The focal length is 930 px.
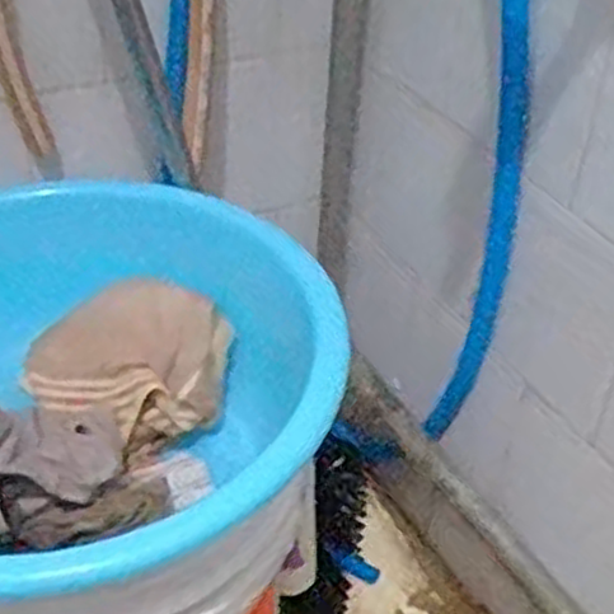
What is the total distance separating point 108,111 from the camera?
2.443ft

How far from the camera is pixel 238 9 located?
751 millimetres

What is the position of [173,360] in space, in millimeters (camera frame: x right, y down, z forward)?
(-88, 35, 607)

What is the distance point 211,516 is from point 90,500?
0.115 m

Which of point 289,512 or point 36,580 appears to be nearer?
point 36,580

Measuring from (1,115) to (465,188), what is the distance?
37.2cm

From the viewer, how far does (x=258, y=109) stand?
2.686 feet

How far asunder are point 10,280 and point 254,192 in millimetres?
273

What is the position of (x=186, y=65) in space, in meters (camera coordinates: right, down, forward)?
(-0.091, -0.180, 0.713)

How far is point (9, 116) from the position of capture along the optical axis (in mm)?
735

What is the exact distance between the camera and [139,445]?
587mm

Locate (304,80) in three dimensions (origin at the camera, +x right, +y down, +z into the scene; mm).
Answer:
(-3, -195, 824)

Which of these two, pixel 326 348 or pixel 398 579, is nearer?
pixel 326 348

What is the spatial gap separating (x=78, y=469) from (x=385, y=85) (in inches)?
16.12

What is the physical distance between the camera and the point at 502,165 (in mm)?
656

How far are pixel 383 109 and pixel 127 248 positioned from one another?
0.243m

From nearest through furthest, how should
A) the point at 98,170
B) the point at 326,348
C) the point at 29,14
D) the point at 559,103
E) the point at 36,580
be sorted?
1. the point at 36,580
2. the point at 326,348
3. the point at 559,103
4. the point at 29,14
5. the point at 98,170

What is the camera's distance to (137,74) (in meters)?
0.732

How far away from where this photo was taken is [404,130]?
0.777 metres

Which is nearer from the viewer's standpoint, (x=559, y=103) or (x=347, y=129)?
(x=559, y=103)

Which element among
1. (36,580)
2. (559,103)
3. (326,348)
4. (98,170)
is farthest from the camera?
(98,170)

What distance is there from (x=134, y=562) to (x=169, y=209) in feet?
1.011

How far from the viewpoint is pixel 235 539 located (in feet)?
1.692
